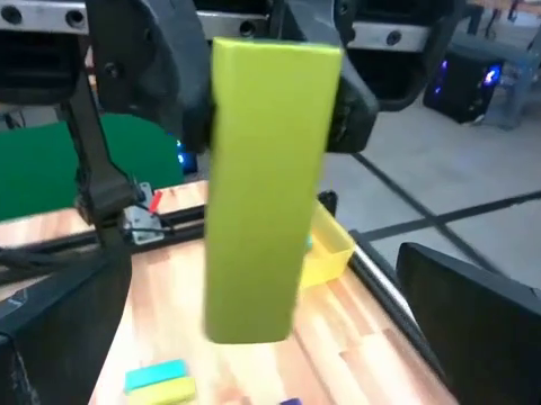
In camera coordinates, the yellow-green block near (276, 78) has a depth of 3 in.
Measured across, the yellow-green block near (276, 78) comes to 1 in.
